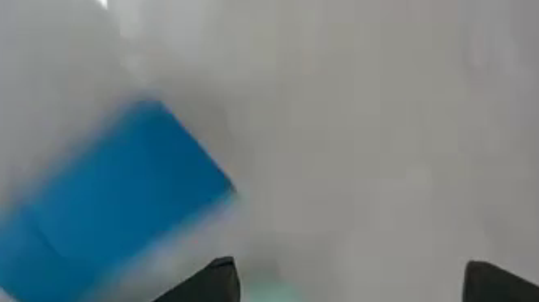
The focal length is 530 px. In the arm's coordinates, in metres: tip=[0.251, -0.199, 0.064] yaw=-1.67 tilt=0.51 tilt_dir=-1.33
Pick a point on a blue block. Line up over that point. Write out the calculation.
Blue block: at (94, 231)
Spot straight below the gripper: (244, 217)
Offset right in the image ≈ -0.046 m
Offset up in the image ≈ 0.004 m
Image right, in the arm's axes = (cos(yaw), sin(yaw)) = (cos(-1.67), sin(-1.67)) = (-0.099, -0.995)
Image up, in the arm's axes = (-sin(yaw), cos(yaw)) = (0.995, -0.099)
Move = offset right × image right + offset up × image up = -0.046 × (-0.099, -0.995) + 0.004 × (0.995, -0.099) = (0.009, 0.045) m
New position = tip + move = (0.251, -0.199) + (0.009, 0.045) = (0.260, -0.154) m
Distance to move = √(0.009² + 0.045²) = 0.046 m
Lined up already (within 0.02 m)? 0.046 ≥ 0.02, so no
